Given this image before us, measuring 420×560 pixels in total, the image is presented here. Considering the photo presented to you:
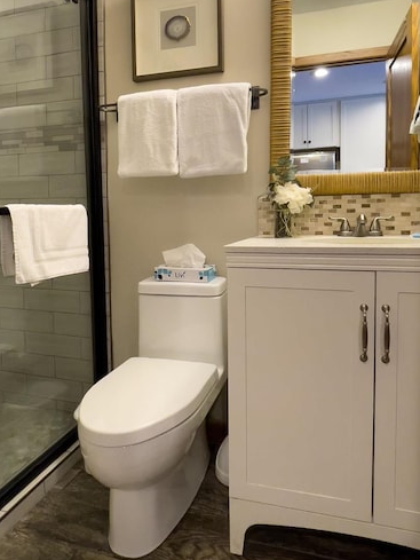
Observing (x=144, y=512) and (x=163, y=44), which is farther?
(x=163, y=44)

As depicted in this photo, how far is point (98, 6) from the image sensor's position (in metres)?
1.66

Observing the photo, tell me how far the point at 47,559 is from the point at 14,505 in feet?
0.76

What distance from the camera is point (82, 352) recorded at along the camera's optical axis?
186 centimetres

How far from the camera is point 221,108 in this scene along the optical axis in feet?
4.68

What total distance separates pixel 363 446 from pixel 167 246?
1.03 meters

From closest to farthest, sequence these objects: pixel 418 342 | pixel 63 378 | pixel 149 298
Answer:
pixel 418 342, pixel 149 298, pixel 63 378

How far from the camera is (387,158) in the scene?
1.43 metres

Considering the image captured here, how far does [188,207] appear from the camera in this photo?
167 cm

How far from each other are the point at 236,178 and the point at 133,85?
0.62 m

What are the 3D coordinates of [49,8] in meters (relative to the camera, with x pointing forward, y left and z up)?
(1.56, 0.66, 1.13)

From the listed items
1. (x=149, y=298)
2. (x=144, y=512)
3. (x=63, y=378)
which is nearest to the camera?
(x=144, y=512)

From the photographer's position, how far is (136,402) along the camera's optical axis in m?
1.18

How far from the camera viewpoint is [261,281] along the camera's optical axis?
112 cm

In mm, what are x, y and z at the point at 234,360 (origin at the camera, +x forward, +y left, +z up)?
(1173, -69, -218)

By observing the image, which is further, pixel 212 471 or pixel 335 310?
pixel 212 471

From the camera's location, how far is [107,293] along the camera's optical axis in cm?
186

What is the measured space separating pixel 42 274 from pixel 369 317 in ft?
3.29

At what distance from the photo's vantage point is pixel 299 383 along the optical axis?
113cm

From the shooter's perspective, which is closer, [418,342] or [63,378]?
[418,342]

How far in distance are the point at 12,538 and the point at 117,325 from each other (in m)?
0.82

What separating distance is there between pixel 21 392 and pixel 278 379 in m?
1.19

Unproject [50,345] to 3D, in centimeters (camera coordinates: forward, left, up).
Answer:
(183, 70, -27)
